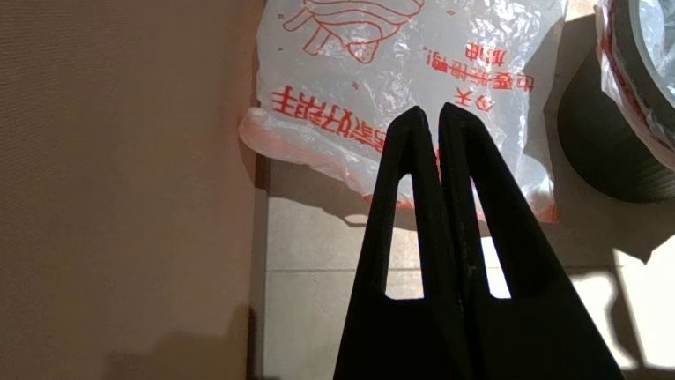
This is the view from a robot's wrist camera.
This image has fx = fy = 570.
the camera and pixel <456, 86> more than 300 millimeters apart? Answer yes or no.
yes
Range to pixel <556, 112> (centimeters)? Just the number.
77.2
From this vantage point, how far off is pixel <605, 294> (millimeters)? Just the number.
707
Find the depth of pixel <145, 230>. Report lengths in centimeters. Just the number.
38.7
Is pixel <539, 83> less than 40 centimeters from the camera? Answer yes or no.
no
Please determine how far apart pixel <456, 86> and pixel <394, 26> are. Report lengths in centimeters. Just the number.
10.4
